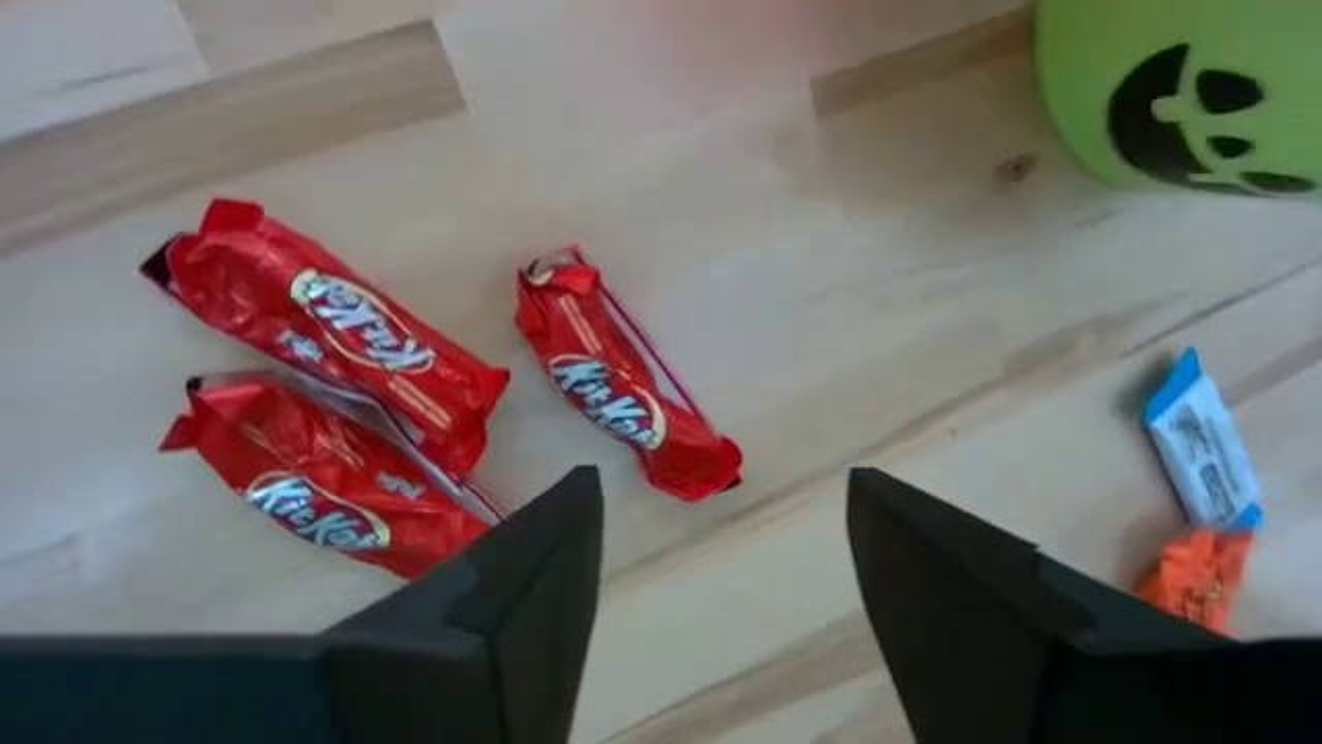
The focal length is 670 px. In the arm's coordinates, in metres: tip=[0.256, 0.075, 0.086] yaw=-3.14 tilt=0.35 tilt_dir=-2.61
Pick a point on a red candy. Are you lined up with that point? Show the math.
Red candy: at (612, 379)
Going straight down, the gripper lands at: (626, 407)
Error right in the image ≈ -0.003 m
Error up in the image ≈ 0.008 m
Image right, in the arm's axes = (cos(yaw), sin(yaw)) = (cos(-3.14), sin(-3.14)) = (-1.000, -0.002)
Image up, in the arm's axes = (-sin(yaw), cos(yaw)) = (0.002, -1.000)
Move = error right × image right + error up × image up = -0.003 × (-1.000, -0.002) + 0.008 × (0.002, -1.000) = (0.003, -0.008) m
Goal = tip + move = (0.256, 0.075) + (0.003, -0.008) = (0.259, 0.067) m
Distance to move = √(0.003² + (-0.008)²) = 0.009 m
Lined up (within 0.02 m)? 0.009 < 0.02, so yes
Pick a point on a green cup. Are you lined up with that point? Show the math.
Green cup: at (1182, 79)
Going straight down, the gripper lands at: (626, 407)
Error right in the image ≈ 0.141 m
Error up in the image ≈ 0.085 m
Image right, in the arm's axes = (cos(yaw), sin(yaw)) = (cos(-3.14), sin(-3.14)) = (-1.000, -0.002)
Image up, in the arm's axes = (-sin(yaw), cos(yaw)) = (0.002, -1.000)
Move = error right × image right + error up × image up = 0.141 × (-1.000, -0.002) + 0.085 × (0.002, -1.000) = (-0.141, -0.085) m
Goal = tip + move = (0.256, 0.075) + (-0.141, -0.085) = (0.115, -0.010) m
Distance to move = √((-0.141)² + (-0.085)²) = 0.165 m
Lined up (within 0.02 m)? 0.165 ≥ 0.02, so no
